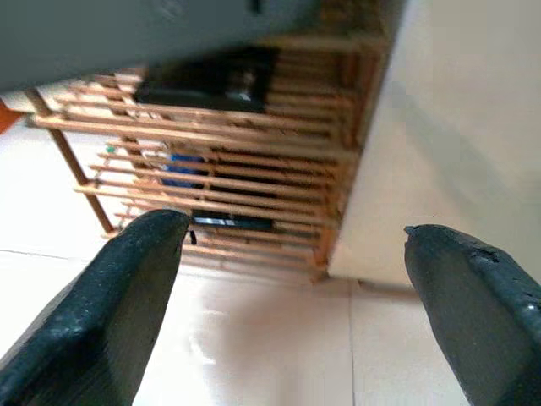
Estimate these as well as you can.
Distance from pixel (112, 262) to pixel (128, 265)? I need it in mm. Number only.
3

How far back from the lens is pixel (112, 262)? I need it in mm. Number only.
66

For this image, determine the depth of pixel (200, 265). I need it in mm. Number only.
847

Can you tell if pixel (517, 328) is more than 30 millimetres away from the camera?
Yes.

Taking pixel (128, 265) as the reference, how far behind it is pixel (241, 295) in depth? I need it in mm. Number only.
752

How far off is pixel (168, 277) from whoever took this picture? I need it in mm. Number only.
89

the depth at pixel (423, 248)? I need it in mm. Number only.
91

